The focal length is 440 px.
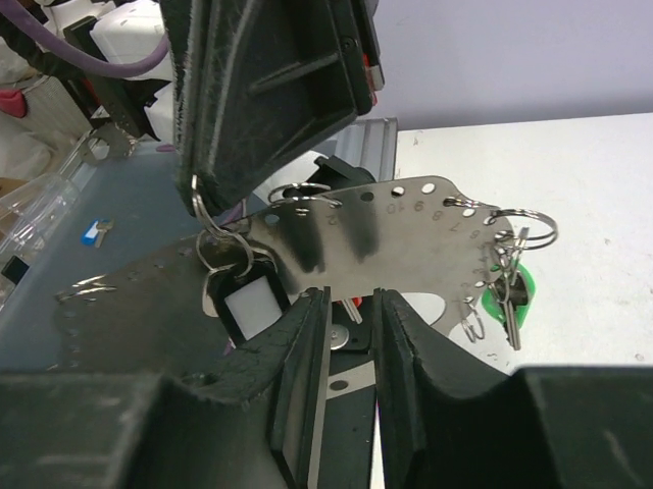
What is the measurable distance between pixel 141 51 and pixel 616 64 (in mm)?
574

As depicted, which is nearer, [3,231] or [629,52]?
[629,52]

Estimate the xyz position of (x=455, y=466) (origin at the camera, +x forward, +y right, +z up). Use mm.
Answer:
(54, 16, -28)

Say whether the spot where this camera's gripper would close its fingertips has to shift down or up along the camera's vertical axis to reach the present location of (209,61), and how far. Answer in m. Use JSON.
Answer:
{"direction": "up", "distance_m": 0.068}

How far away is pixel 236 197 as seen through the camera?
11.9 cm

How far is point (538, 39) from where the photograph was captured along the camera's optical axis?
1.795 feet

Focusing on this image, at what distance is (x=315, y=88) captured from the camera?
0.163 metres

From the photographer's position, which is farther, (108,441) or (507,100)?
(507,100)

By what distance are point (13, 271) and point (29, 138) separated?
218.4cm

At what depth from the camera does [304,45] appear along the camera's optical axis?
0.158 metres

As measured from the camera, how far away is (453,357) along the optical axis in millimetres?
85

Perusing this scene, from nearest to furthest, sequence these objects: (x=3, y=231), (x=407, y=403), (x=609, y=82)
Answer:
(x=407, y=403) → (x=609, y=82) → (x=3, y=231)

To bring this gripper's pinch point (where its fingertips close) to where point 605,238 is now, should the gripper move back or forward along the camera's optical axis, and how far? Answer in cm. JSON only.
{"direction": "forward", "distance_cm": 32.0}

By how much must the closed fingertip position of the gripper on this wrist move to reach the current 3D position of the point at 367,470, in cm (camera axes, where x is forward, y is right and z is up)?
(22.8, 2.7, -17.6)

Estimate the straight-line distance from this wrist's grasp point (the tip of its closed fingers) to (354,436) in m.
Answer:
0.292

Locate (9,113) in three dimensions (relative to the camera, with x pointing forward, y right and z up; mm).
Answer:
(2241, -1528, 635)

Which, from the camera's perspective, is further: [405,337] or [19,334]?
[19,334]

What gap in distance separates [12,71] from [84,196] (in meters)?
1.900

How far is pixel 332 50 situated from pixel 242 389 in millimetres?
130

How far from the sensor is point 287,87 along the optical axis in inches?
5.82

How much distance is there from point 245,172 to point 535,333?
0.389 metres

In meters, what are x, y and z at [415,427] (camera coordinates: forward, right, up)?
(0.071, 0.015, -0.030)

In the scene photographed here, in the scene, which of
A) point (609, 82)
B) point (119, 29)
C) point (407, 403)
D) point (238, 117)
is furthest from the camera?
point (609, 82)

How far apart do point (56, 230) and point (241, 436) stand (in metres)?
0.749

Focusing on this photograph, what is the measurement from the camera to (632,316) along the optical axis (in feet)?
1.337

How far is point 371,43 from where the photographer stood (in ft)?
0.561

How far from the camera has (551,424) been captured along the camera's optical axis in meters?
0.031
